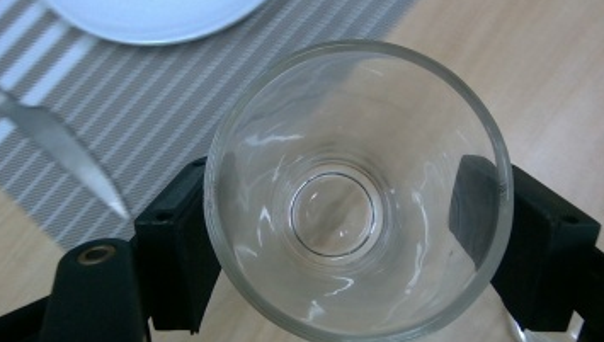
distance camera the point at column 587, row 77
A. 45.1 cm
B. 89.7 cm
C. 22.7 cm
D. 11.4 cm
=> C
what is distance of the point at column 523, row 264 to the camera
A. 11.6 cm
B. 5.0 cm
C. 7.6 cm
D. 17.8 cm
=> C
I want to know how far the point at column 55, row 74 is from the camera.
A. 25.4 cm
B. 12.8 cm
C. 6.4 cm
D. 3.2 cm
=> A
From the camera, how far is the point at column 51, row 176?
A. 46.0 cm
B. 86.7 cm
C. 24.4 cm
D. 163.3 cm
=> C
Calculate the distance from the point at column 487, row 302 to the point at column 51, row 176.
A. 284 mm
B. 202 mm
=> A
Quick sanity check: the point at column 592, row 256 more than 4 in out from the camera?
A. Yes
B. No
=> B
